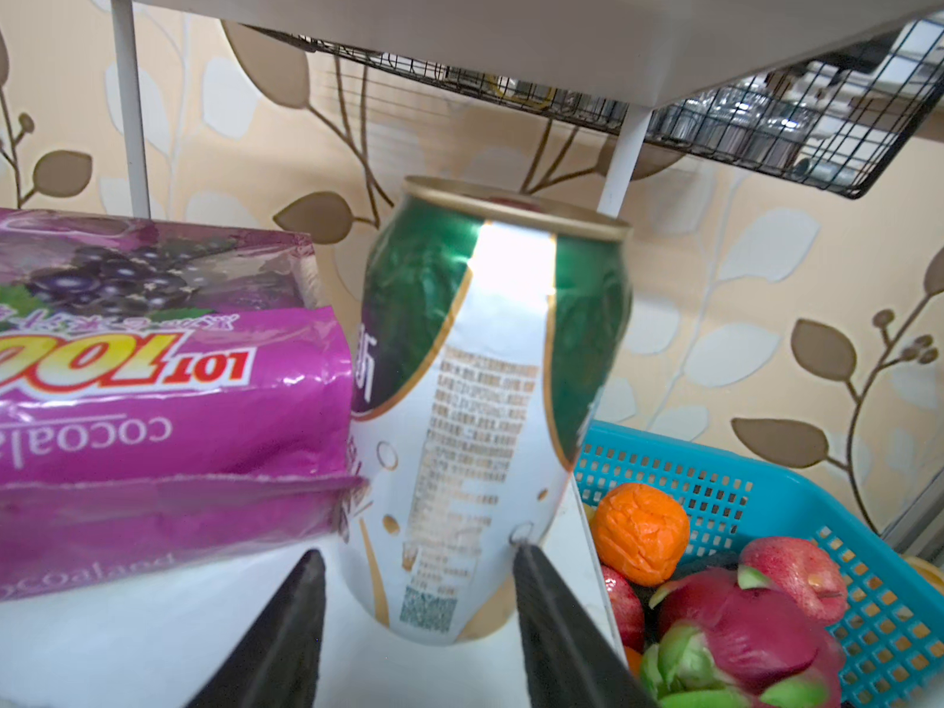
Which way, left or right, is the correct direction to pan the camera to centre the fruit basket at pixel [889, 647]?

Right.

Within the frame, could more equal-width items be lined up side by side to the right of the purple packet at pixel [95, 374] than to its left?

Yes.

Pick the item nearer the photo's left edge: the can at pixel [496, 303] or the dragon fruit at pixel [740, 652]?

The can.

Which side of the purple packet at pixel [95, 374] would you tap to send it away from the middle of the picture, left or right?

Right.

To drop the dragon fruit at pixel [740, 652] out of the shot soonest, which way should the camera pan, right or left?

Left.

With x increasing rightward, is the step dx from the image centre to the fruit basket at pixel [889, 647] positive?

Yes.

